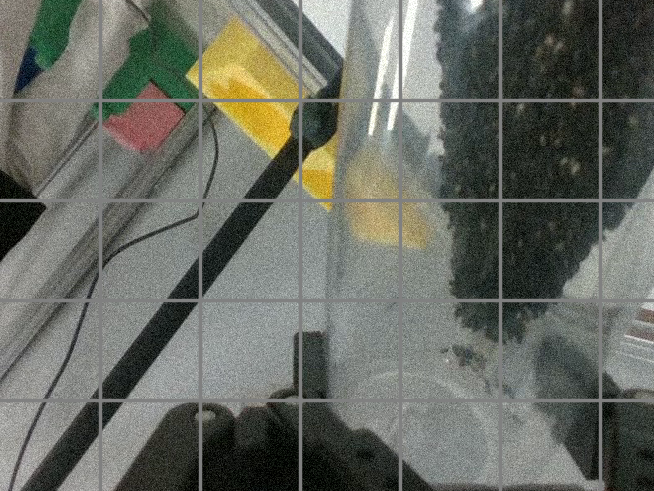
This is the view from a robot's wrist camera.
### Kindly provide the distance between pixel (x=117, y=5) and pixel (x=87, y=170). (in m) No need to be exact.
1.2 metres

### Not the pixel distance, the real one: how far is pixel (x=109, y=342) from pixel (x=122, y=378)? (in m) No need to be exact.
1.5 metres

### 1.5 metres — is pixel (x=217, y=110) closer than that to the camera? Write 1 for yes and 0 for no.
0

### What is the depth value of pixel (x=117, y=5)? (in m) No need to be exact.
2.1 metres

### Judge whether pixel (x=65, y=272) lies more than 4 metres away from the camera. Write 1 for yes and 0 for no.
0

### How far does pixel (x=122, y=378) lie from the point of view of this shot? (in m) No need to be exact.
0.6 metres

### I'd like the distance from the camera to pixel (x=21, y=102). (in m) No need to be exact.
1.9 metres

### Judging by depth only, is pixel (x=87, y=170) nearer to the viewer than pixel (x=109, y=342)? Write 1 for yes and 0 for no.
0

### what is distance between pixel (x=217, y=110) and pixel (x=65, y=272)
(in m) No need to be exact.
0.7 metres

